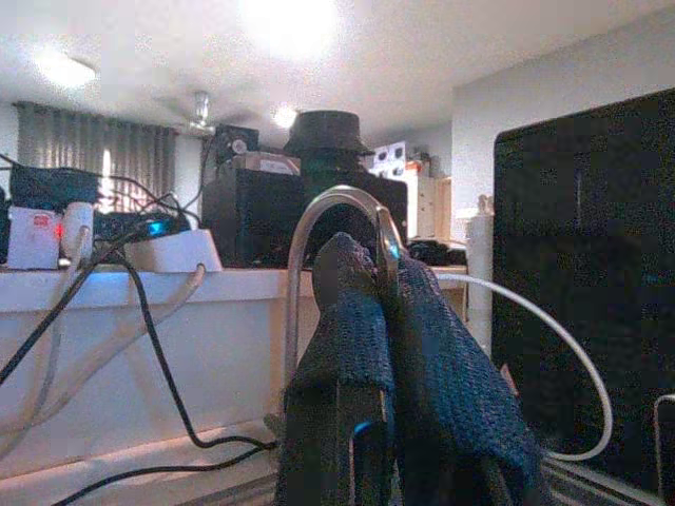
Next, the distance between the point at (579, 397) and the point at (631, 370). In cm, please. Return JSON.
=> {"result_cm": 7.4}
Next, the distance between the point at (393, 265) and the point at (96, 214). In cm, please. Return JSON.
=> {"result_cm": 47.1}
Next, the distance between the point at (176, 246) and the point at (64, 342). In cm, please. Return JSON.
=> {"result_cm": 13.6}
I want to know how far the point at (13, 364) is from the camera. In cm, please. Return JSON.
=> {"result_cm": 34.0}
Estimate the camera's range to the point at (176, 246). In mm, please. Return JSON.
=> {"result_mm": 440}
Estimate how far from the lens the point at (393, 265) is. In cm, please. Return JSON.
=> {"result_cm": 8.8}
